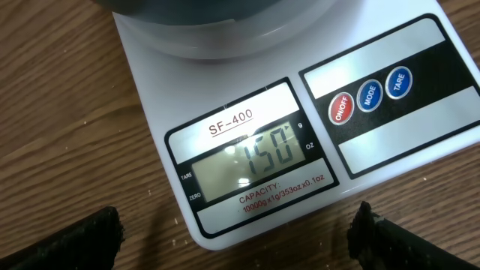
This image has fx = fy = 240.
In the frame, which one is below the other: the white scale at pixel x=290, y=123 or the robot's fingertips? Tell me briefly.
In the frame, the robot's fingertips are below the white scale at pixel x=290, y=123.
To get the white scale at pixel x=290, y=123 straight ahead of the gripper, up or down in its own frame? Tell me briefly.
Shift up.
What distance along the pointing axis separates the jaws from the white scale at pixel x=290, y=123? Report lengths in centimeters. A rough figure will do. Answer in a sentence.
In the pointing direction, the distance still to close between the jaws and the white scale at pixel x=290, y=123 is 3 centimeters.
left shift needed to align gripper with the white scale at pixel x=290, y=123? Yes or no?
no
